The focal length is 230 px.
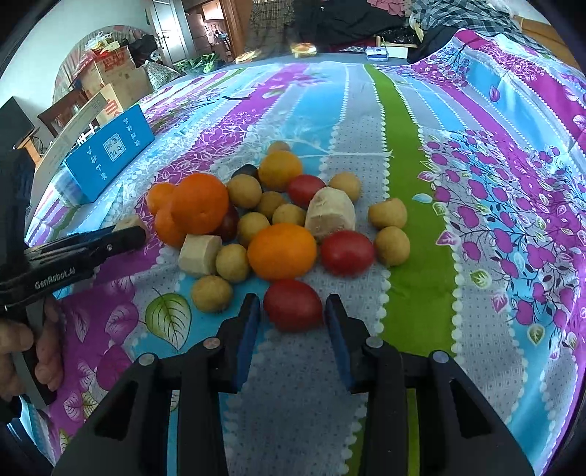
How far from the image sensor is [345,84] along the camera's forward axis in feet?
1.189

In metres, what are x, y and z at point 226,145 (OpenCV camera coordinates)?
(-0.081, -0.120, 0.248)

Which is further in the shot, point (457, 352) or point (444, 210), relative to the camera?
point (444, 210)

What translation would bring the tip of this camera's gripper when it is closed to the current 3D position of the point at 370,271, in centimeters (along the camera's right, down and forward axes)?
(4.6, -2.0, 0.0)

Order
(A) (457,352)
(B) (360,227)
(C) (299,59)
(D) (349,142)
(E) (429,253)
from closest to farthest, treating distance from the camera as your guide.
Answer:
(A) (457,352)
(E) (429,253)
(B) (360,227)
(D) (349,142)
(C) (299,59)

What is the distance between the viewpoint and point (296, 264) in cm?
12.0

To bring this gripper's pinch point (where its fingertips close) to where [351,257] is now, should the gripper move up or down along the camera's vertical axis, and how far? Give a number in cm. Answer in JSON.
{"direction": "up", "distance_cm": 2.9}

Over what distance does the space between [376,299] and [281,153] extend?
0.439ft

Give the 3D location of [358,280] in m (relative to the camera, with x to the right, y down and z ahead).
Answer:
(0.039, 0.021, 0.127)

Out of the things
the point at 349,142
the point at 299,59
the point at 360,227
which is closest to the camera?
the point at 360,227

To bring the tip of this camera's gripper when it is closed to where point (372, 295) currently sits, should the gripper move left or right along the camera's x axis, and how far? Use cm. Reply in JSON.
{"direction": "right", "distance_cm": 4.4}

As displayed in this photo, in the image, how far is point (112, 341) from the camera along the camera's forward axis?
0.377ft

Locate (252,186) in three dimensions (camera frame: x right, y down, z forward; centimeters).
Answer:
(-2.7, -3.9, 14.7)

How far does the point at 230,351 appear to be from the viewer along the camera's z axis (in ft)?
0.243

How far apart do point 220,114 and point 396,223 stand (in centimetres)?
33.9

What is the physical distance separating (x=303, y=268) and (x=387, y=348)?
0.064 metres

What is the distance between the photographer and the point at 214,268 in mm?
131

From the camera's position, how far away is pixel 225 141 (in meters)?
0.256

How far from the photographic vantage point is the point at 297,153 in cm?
21.6

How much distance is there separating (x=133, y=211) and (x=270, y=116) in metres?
0.222

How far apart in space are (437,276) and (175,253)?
0.186 m

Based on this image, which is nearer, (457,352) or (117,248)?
(457,352)

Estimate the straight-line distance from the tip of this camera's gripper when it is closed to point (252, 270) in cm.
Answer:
3.5

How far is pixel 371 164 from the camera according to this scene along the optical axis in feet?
0.617

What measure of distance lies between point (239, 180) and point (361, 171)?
0.106 metres

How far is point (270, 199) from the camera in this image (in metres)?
0.154
